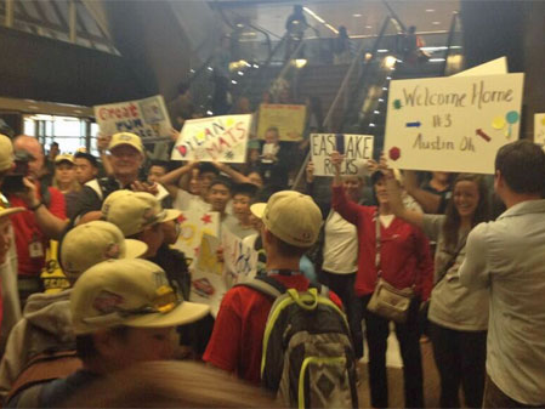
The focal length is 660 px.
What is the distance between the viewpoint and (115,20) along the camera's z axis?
14.9 metres

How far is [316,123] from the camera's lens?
11.6 metres

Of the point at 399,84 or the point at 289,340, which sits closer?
the point at 289,340

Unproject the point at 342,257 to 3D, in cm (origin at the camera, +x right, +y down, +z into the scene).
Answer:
(62, 48, 591)

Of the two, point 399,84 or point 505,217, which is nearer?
point 505,217

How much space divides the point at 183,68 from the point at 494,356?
13331 millimetres

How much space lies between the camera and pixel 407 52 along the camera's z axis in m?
13.3

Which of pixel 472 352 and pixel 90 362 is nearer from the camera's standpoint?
pixel 90 362

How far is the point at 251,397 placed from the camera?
73 centimetres

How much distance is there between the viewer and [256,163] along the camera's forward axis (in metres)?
8.15

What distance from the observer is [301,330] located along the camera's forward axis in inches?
86.7

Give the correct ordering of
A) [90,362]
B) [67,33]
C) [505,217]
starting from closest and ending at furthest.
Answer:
[90,362]
[505,217]
[67,33]

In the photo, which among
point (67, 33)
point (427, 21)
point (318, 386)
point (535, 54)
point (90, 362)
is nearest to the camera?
point (90, 362)

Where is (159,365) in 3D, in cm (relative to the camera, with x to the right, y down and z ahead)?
(-13, 19, 76)

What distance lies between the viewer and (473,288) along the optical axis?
2792mm

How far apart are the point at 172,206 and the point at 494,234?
2.72m

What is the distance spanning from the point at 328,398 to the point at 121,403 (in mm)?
1562

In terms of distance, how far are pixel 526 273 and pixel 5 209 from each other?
2.14 metres

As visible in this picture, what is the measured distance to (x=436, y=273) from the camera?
13.7 feet

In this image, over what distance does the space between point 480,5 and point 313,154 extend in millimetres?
7262

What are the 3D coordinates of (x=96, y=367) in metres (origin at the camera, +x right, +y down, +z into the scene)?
(-0.44, 0.41, 1.64)

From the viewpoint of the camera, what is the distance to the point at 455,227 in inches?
163

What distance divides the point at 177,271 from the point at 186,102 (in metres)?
8.54
